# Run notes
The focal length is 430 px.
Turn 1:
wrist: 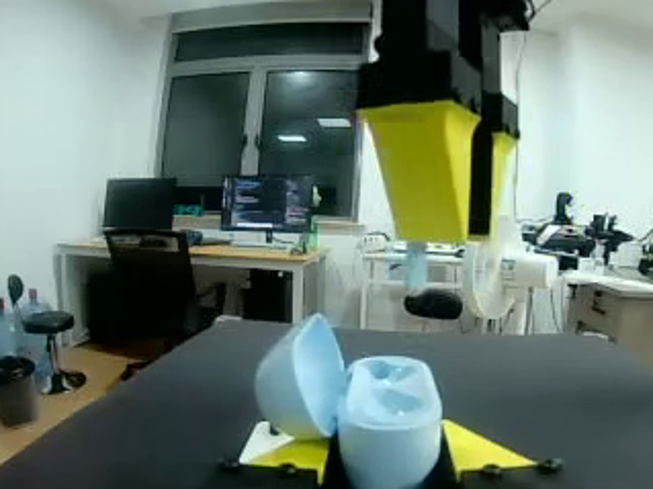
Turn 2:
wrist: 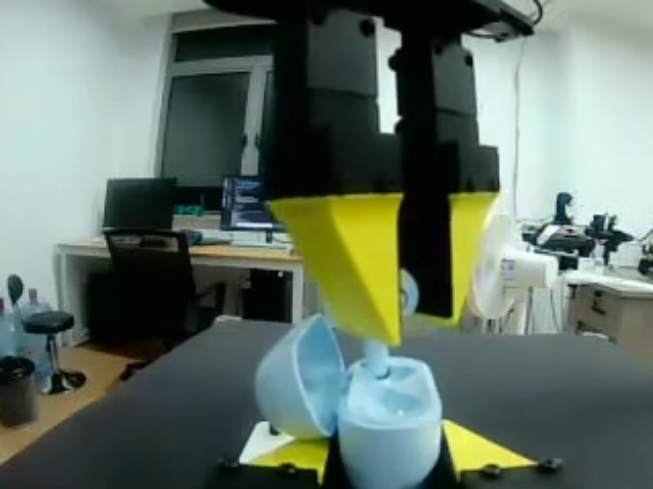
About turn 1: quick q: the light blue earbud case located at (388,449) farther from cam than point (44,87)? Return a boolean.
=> False
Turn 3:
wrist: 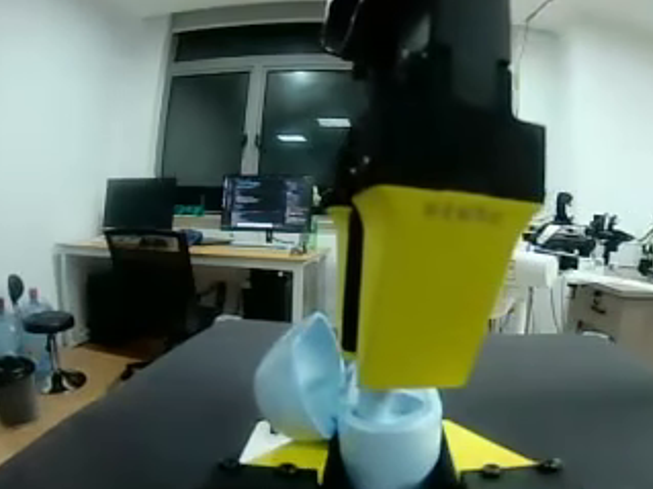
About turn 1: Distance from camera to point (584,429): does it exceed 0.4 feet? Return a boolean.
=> True
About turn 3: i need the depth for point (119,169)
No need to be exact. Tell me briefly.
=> 9 feet.
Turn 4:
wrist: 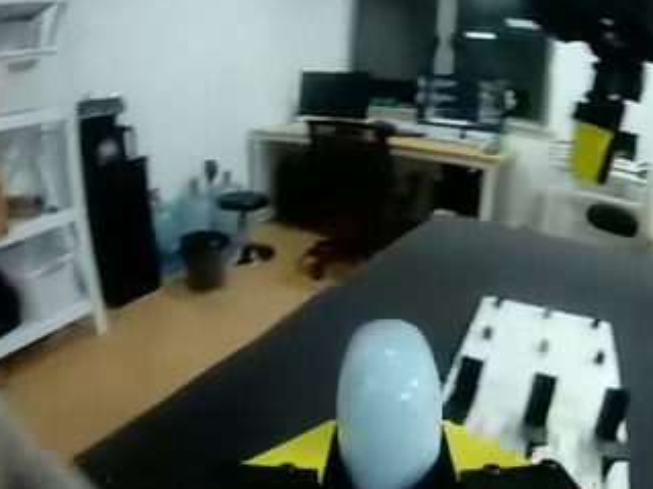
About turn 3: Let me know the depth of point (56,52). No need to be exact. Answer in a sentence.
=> Point (56,52) sits about 7 feet away.
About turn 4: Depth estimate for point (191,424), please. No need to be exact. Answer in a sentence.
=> It's roughly 1 foot from the lens.
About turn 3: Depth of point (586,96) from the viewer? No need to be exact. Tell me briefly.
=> Approximately 8 feet.
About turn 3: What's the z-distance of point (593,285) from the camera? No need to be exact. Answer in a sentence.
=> Point (593,285) sits about 5 feet away.
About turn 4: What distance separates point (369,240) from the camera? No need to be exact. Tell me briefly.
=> About 8 feet from the camera.
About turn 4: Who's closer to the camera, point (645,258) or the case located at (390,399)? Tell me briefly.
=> Going with the case located at (390,399).
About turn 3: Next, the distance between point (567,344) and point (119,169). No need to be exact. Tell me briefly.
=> Just about 10 feet.
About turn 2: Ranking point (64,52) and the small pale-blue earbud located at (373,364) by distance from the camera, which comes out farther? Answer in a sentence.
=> I think point (64,52).
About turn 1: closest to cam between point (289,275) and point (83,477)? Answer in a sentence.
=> Point (83,477) is closer to the camera.
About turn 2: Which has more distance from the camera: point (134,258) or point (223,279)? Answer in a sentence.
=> Point (223,279) is deeper.
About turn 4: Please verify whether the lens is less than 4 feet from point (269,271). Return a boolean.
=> False
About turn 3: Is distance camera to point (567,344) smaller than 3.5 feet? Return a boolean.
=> True
